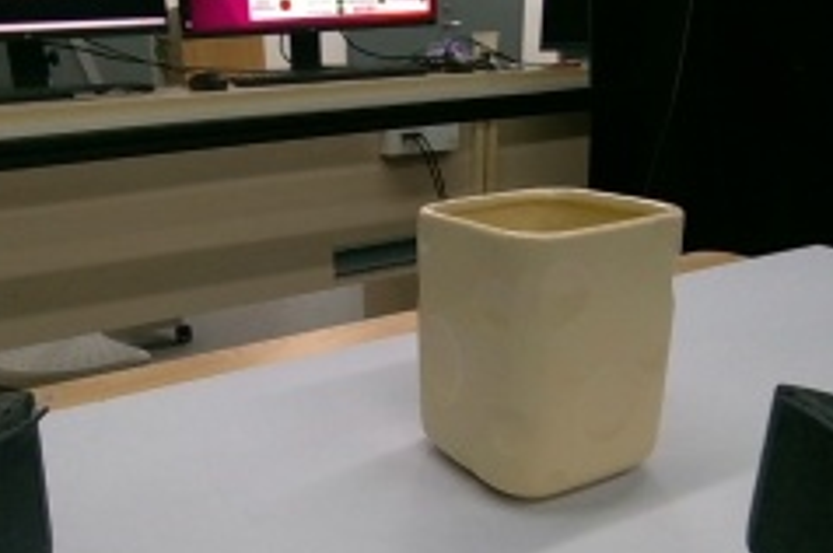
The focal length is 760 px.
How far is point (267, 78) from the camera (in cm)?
167.0
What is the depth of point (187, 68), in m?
2.081
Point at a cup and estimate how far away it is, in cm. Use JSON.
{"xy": [547, 260], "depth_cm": 26.0}
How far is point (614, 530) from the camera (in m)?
0.286
